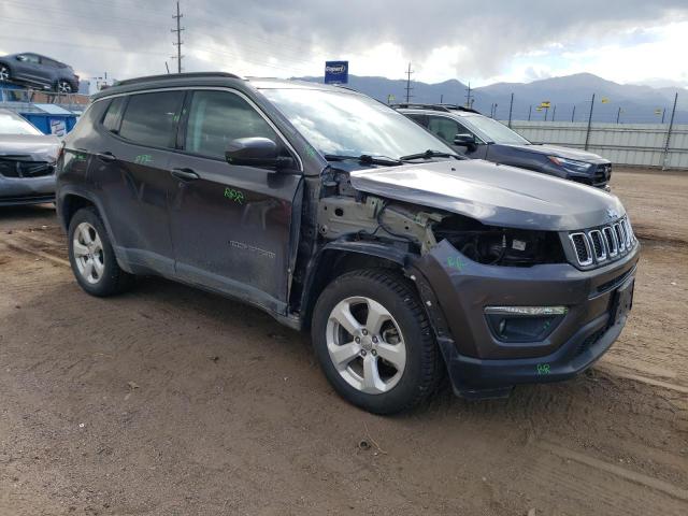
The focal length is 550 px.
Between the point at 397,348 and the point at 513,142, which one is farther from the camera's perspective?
the point at 513,142

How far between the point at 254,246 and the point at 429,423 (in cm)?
151

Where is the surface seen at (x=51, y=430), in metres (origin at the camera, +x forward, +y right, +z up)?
(2.93, -1.57, -0.92)

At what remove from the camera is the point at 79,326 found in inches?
169

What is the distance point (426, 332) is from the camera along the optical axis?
280 centimetres

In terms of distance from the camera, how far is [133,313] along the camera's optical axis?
4.58 metres

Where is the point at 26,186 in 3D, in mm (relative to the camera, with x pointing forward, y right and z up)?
(8156, -4720, 1062)

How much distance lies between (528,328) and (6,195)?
26.5 ft

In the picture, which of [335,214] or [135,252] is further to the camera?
[135,252]

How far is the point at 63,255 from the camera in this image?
6363mm

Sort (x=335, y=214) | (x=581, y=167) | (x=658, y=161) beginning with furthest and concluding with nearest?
(x=658, y=161), (x=581, y=167), (x=335, y=214)

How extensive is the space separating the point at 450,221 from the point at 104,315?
310cm

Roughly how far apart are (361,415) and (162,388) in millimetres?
1257

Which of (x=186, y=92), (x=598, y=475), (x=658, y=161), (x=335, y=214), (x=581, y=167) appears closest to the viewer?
(x=598, y=475)

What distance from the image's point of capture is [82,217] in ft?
16.0

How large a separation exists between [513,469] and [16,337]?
359 cm

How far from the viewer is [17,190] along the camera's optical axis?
8109 mm

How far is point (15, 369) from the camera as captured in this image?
11.8 feet

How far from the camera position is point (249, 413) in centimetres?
314

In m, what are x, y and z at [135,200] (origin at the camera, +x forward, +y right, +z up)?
(4.27, -1.62, 0.45)

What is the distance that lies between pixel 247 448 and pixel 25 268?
4.29 m

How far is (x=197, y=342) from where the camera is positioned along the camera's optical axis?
4.05 metres

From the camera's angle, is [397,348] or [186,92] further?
[186,92]
